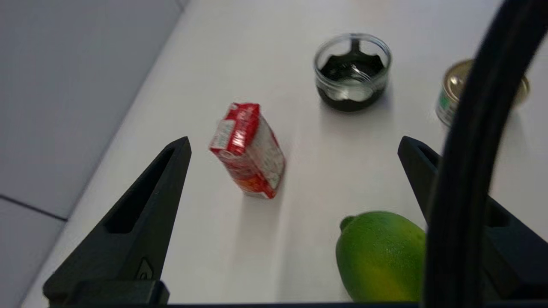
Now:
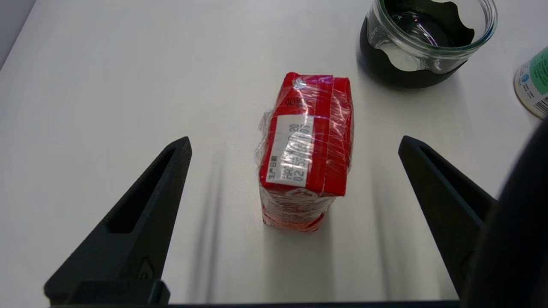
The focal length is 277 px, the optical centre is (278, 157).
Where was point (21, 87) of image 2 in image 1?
[134, 122]
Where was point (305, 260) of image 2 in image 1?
[265, 215]
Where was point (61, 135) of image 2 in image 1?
[149, 146]
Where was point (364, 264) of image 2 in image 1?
[300, 219]
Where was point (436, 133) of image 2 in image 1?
[367, 140]
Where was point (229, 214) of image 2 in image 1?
[226, 187]
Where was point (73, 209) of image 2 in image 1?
hidden
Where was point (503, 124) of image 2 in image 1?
[421, 132]
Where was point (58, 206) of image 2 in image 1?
hidden
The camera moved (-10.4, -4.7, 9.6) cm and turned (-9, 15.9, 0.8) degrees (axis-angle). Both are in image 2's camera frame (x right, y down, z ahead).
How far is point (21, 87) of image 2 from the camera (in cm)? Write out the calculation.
Match in image 1: (134, 122)
Lens distortion: small
With the camera's turn undone = (134, 122) rotated by (9, -15.9, -0.8) degrees = (7, 66)
Shift in y = 66 - 87 = -21 px
Pixels from centre = 66 - 157 = -91 px
Depth = (focal length * move down - pixels from centre * move ahead) / shift = (277 * (-4.7) - (-91) * 9.6) / (-21) = (-1301.9 - (-873.6)) / (-21) = -428.3 / (-21) = 20.4 cm
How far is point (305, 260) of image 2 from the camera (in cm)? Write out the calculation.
Match in image 1: (265, 215)
Lens distortion: small
With the camera's turn undone = (265, 215) rotated by (9, -15.9, -0.8) degrees = (186, 173)
Shift in x = 186 - 305 = -119 px
Pixels from centre = 186 - 278 = -92 px
Depth = (focal length * move right - pixels from centre * move ahead) / shift = (277 * (-10.4) - (-92) * 9.6) / (-119) = (-2880.8 - (-883.2)) / (-119) = -1997.6 / (-119) = 16.8 cm
